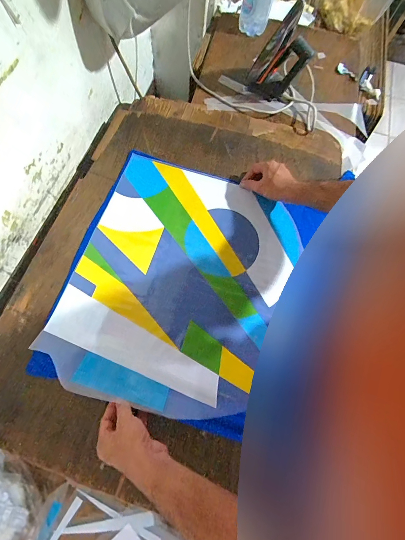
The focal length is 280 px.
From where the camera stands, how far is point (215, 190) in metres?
0.653

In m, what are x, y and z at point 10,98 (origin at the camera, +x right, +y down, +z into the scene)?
(-0.326, -0.292, 0.436)

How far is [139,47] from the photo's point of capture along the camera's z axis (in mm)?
869

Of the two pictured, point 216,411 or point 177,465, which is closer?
point 177,465

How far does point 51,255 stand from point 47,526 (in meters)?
0.452

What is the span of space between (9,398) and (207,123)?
748 mm

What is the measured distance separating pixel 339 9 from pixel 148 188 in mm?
893

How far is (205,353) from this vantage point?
53.6 cm

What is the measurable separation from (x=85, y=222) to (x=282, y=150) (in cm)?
52.8

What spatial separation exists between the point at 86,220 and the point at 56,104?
25.0cm

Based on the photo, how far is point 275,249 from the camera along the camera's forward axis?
0.670 metres

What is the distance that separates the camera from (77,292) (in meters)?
0.545

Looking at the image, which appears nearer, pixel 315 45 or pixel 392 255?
pixel 392 255

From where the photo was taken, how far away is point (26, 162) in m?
0.521

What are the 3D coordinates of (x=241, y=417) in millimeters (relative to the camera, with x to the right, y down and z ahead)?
(63, 245, 492)

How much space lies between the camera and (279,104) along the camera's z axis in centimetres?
75.1

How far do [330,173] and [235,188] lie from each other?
26.2cm

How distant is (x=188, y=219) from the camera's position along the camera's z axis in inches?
24.50

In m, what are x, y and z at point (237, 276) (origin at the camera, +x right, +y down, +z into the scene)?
(0.070, 0.011, 0.587)

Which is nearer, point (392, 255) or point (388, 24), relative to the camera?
point (392, 255)

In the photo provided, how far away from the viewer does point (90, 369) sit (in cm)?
48.2

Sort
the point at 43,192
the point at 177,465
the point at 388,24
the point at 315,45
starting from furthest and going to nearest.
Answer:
the point at 388,24, the point at 315,45, the point at 43,192, the point at 177,465

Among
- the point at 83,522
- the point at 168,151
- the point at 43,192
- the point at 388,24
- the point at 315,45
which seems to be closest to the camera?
the point at 83,522
